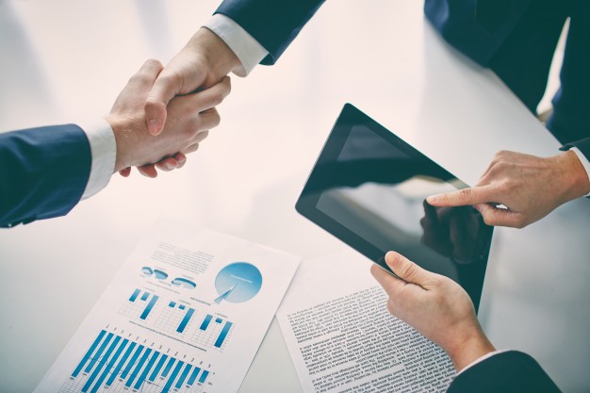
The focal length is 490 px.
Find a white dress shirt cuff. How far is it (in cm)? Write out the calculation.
Pixel: (100, 155)
Edge pixels: (96, 192), (101, 119)
Span in pixels = √((101 - 96)² + (192 - 119)²) = 73 px
True span ≈ 8.1 cm
Depth = focal length · true span / span in pixels = 490 · 8.1 / 73 = 54.4 cm
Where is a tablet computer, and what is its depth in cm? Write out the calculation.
Pixel: (394, 204)
Edge pixels: (322, 149), (484, 271)
Span in pixels = √((484 - 322)² + (271 - 149)²) = 203 px
True span ≈ 22.4 cm
Depth = focal length · true span / span in pixels = 490 · 22.4 / 203 = 54.1 cm
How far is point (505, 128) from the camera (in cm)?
68.8
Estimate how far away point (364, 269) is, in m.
0.569
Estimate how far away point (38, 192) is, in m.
0.500
